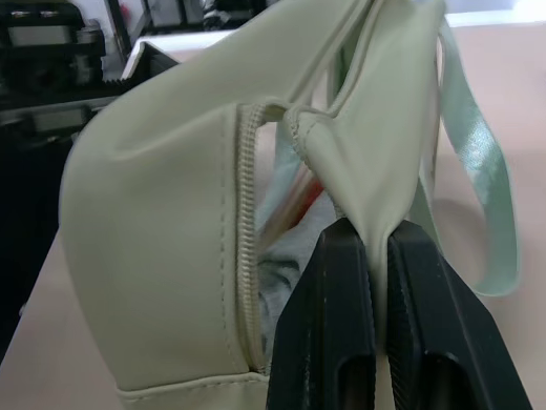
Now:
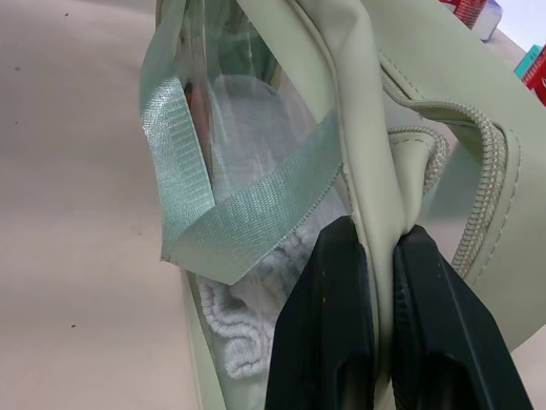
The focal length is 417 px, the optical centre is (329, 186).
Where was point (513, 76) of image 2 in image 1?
out of view
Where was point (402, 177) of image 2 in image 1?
moved
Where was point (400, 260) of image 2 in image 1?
on the gripper
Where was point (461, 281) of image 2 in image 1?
on the gripper
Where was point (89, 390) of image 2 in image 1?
out of view
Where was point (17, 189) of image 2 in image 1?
out of view
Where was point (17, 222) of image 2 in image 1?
out of view
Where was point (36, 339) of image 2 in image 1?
out of view
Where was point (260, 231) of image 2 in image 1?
out of view
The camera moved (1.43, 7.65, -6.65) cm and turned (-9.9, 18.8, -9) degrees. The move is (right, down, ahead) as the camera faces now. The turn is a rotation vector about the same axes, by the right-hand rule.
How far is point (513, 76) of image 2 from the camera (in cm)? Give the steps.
Same point in image 1: out of view, so can't triangulate
Depth ≈ 11.3 cm
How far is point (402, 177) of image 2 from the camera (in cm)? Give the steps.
Same point in image 1: it moved, so can't triangulate
Depth ≈ 8.9 cm
